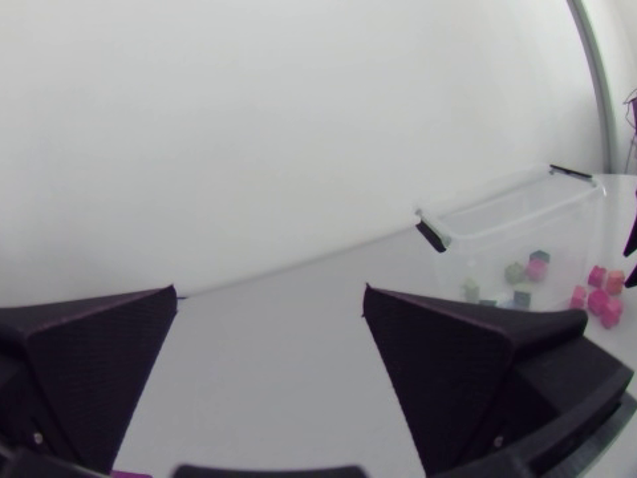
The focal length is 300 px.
What is the distance between the camera and the spot at (416, 254) (cm)?
Answer:
Approximately 67.2 cm
Estimate depth: the spot at (526, 166). (Unit: cm)
Answer:
Approximately 82.6 cm
Is the spot at (215, 141) farther from the camera than the spot at (339, 240), or is it the other way around?
Answer:
The spot at (339, 240)
How far is the spot at (482, 53) from me, looking through this camera (cm)?
Answer:
Approximately 68.7 cm
The spot at (25, 291) is how far from the camera (cm)?
Answer:
Approximately 69.3 cm
